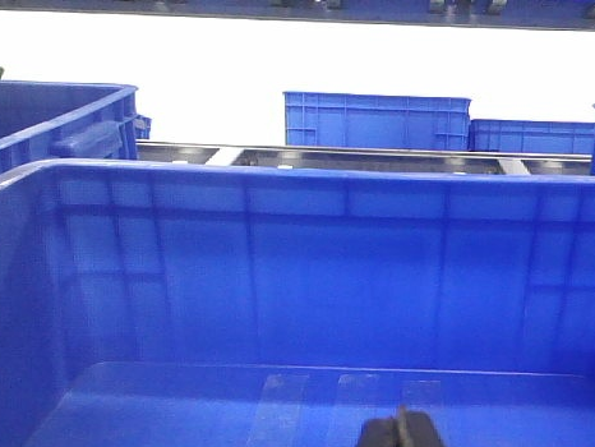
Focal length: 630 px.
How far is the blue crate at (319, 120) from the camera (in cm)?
148.5
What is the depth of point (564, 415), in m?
0.465
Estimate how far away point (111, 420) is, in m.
0.437
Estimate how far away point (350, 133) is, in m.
1.479
